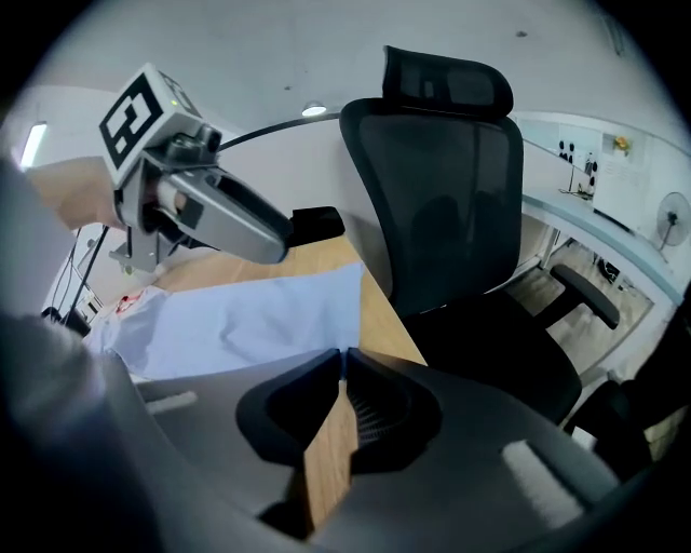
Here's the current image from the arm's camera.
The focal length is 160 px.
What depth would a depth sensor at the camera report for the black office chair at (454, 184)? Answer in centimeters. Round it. That's 30cm.
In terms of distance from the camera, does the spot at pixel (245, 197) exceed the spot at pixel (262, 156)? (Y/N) N
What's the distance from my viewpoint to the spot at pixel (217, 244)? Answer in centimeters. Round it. About 10cm from the camera.
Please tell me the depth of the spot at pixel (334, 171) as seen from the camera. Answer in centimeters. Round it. It's about 38cm away.
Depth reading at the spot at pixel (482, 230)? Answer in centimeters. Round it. Approximately 33cm.
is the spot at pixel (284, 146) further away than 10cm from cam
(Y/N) Y
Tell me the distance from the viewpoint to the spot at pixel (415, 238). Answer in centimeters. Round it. Approximately 34cm.
